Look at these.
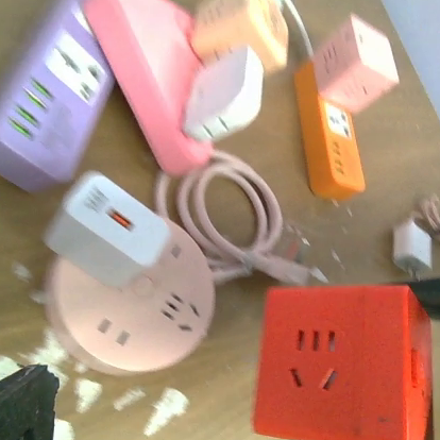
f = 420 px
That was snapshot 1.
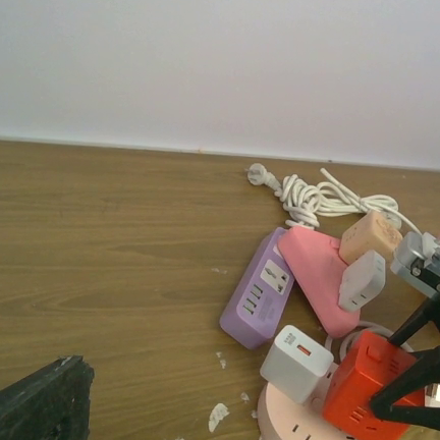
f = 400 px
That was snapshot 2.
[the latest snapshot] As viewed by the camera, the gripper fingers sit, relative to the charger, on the left.
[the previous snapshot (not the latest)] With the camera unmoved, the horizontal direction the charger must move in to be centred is right.
